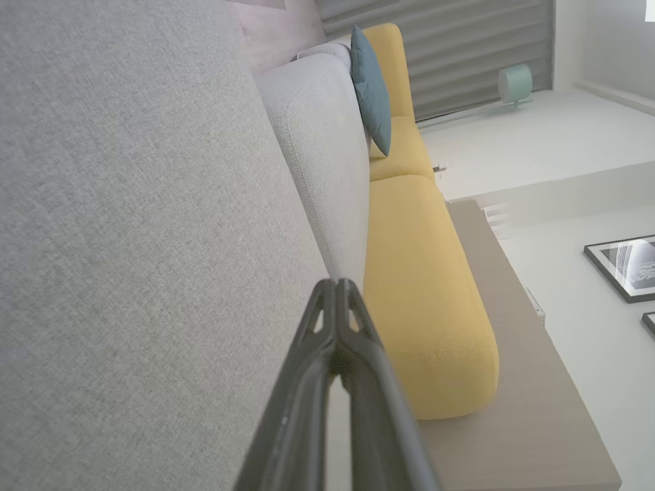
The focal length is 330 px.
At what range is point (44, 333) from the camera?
0.125 metres

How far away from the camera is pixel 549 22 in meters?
3.007

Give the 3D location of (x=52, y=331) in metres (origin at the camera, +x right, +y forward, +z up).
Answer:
(-0.107, 0.127, -0.034)

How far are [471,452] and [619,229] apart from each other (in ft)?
5.486

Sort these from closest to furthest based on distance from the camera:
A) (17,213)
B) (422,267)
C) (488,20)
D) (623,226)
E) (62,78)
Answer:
(17,213) → (62,78) → (422,267) → (623,226) → (488,20)

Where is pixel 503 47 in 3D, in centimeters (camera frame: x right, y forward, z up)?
(168.2, 316.1, 189.3)

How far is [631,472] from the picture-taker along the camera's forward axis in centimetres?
88.7

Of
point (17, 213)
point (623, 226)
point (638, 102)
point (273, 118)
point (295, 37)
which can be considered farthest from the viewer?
point (638, 102)

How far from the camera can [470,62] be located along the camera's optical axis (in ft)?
10.687

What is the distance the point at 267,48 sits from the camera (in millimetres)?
1580

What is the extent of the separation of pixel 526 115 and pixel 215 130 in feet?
10.861

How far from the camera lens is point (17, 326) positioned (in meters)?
0.117

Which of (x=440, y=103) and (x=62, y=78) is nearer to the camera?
(x=62, y=78)

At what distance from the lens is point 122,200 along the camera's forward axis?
16.8 cm

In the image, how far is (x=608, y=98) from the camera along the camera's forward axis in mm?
2685

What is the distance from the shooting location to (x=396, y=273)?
103.9cm

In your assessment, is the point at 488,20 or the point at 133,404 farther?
the point at 488,20

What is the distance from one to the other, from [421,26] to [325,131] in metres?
3.151

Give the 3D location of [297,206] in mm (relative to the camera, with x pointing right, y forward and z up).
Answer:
(-38, 440, 51)

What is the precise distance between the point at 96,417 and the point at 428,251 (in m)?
1.045

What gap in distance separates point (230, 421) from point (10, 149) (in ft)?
0.604

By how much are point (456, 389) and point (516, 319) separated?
480 mm

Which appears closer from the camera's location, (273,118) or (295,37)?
(273,118)
